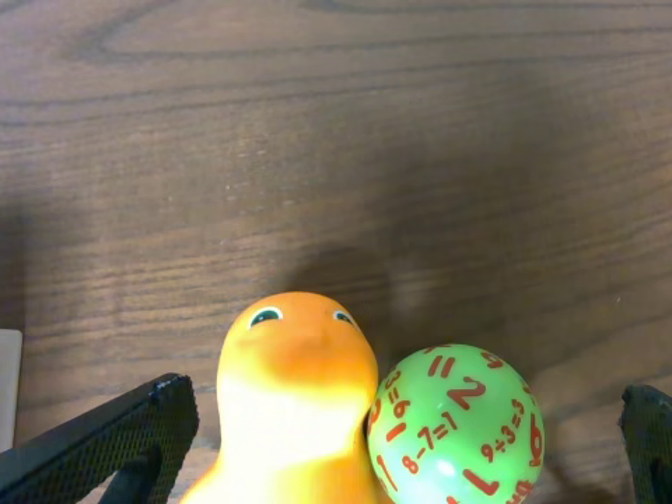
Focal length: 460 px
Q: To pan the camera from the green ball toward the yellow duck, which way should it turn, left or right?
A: Left.
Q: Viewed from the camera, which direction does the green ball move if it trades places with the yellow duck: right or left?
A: Left.
